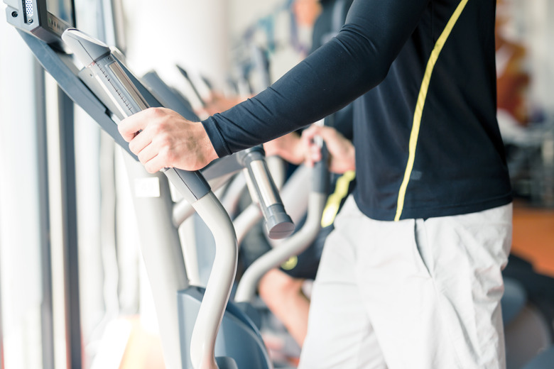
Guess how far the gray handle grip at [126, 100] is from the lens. 91.2 cm.
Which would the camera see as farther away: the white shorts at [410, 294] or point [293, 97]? The white shorts at [410, 294].
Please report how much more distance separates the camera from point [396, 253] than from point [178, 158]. 20.9 cm.
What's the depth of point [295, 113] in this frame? 88.5 cm.
